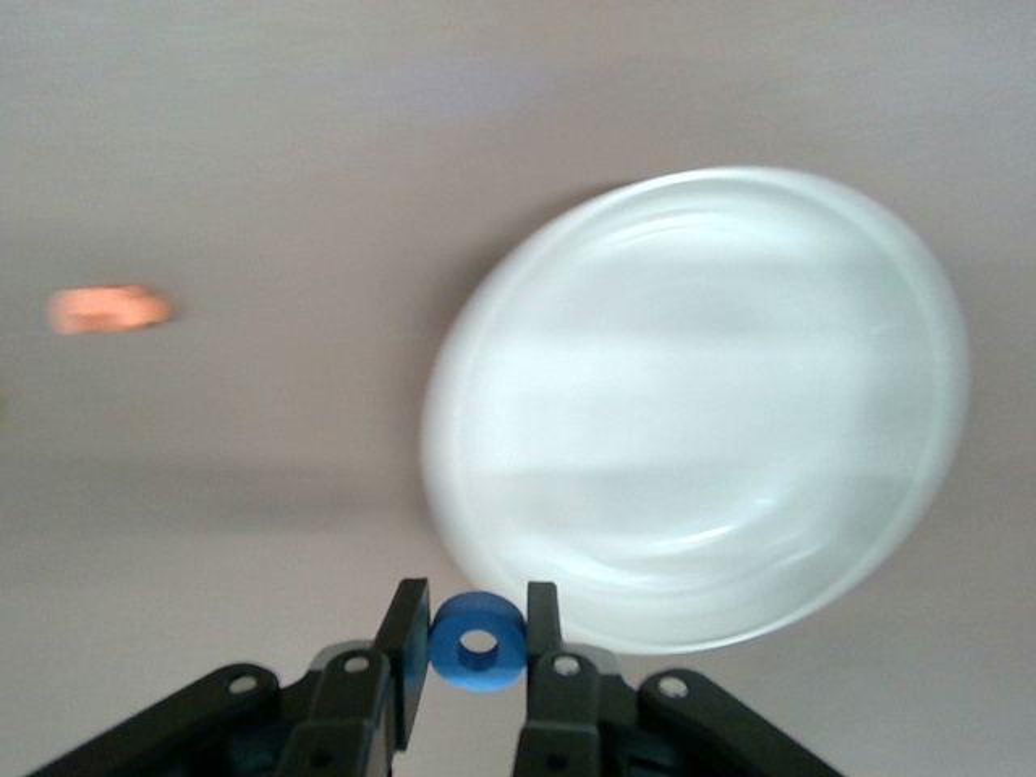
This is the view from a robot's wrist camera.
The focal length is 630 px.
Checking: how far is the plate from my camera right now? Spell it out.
Twenty-five centimetres
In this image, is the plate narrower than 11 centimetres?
Nope
